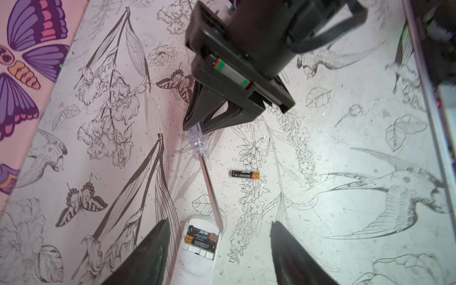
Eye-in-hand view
Is the robot's tool lined up with the screwdriver, allowing 4 cm of error? Return a boolean.

True

